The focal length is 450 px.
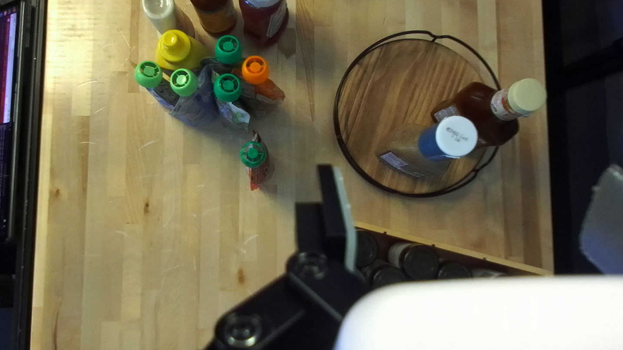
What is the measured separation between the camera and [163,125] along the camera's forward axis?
0.672 m

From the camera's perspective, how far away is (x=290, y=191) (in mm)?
679

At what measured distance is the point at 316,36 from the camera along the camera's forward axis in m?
0.699

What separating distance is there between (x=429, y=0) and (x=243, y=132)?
0.355 m

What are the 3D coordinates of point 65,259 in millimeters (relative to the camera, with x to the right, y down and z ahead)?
(-361, 124, 648)

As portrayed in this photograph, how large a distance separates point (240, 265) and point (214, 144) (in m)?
0.185

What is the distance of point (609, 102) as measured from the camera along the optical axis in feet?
2.680

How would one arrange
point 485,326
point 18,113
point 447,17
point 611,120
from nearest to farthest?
1. point 485,326
2. point 18,113
3. point 447,17
4. point 611,120

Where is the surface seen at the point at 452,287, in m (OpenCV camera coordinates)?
(0.028, 0.023, 0.094)

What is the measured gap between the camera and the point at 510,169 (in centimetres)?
70.5

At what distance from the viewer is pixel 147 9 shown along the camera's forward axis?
54.8 centimetres

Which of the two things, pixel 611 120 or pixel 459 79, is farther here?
pixel 611 120

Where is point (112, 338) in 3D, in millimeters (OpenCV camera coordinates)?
(-288, 238, 645)

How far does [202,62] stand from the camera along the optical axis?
1.838ft

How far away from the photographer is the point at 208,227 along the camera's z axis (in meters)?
0.666

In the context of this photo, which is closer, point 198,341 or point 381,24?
point 198,341

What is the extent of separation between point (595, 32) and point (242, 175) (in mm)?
675

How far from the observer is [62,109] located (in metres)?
0.663

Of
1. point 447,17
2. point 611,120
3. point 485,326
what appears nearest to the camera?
point 485,326

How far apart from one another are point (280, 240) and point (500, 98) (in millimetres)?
351

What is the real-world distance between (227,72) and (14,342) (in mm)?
504

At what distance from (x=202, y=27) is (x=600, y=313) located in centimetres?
66.9

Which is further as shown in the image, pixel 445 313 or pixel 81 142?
pixel 81 142
